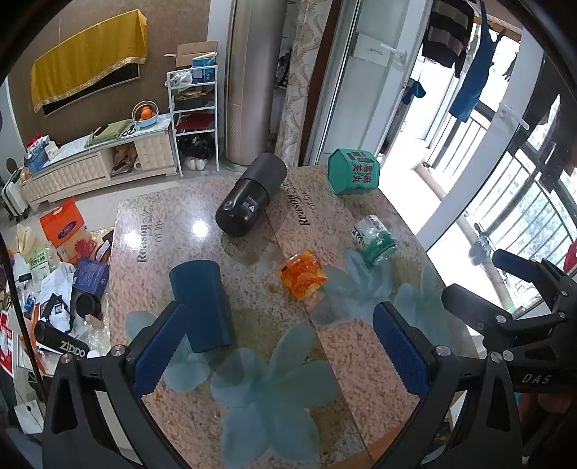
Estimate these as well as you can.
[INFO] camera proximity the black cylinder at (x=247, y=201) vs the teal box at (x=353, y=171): the black cylinder
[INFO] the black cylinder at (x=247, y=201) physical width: 6.8 cm
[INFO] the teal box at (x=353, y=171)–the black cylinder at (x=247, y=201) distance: 23.3 cm
